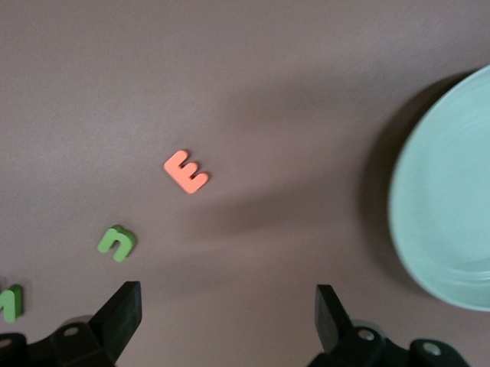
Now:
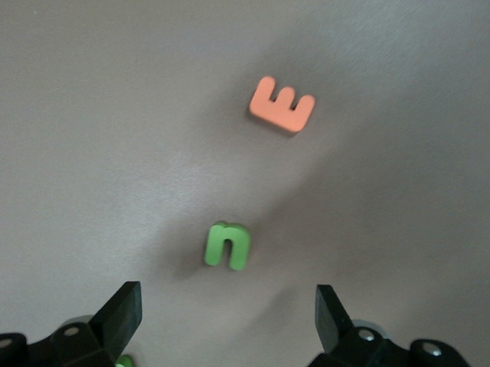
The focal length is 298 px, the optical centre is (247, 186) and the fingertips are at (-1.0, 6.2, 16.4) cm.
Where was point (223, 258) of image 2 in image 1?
[110, 251]
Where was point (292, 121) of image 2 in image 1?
[189, 185]
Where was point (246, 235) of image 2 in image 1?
[130, 241]
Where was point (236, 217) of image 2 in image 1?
[130, 226]
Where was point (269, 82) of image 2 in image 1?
[182, 154]
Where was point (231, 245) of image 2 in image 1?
[119, 244]
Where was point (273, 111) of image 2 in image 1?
[179, 174]
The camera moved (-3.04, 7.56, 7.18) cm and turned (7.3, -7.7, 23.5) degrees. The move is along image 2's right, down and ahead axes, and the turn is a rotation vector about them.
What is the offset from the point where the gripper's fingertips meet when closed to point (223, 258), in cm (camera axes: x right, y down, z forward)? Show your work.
In image 1: (110, 251)
Lens distortion: small
Without the rotation = (110, 251) rotated by (-7.3, 7.7, -23.5) degrees = (194, 329)
Shift in y = 329 − 258 = 71 px
Pixels from centre = 329 − 186 = 143 px
Depth = (focal length × move down − pixels from centre × move ahead) ÷ shift = (298 × 7.56 − 143 × 7.18) ÷ 71 = (2252.88 − 1026.74) ÷ 71 = 1226.14 ÷ 71 = 17.3 cm
Right of the camera = (x − centre x) × depth ÷ focal length = (223 − 247) × 17.3 ÷ 298 = -1.4 cm
Down from the camera = (y − centre y) × depth ÷ focal length = (258 − 186) × 17.3 ÷ 298 = 4.2 cm
From the fingertips = (right, down, depth) − fingertips = (-1.4, 4.2, 17.3) − (-1.0, 6.2, 16.4) = (-0.4, -2.0, 0.9) cm
Between the fingers? no
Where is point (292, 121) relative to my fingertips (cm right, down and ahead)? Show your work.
In image 1: (189, 185)
Lens distortion: small
Without the rotation = (189, 185) rotated by (-7.3, 7.7, -23.5) degrees = (240, 237)
Shift in y = 237 − 121 = 116 px
Pixels from centre = 237 − 186 = 51 px
Depth = (focal length × move down − pixels from centre × move ahead) ÷ shift = (298 × 7.56 − 51 × 7.18) ÷ 116 = (2252.88 − 366.18) ÷ 116 = 1886.7 ÷ 116 = 16.3 cm
Right of the camera = (x − centre x) × depth ÷ focal length = (292 − 247) × 16.3 ÷ 298 = 2.5 cm
Down from the camera = (y − centre y) × depth ÷ focal length = (121 − 186) × 16.3 ÷ 298 = -3.6 cm
From the fingertips = (right, down, depth) − fingertips = (2.5, -3.6, 16.3) − (-1.0, 6.2, 16.4) = (3.5, -9.8, -0.1) cm
Between the fingers? no
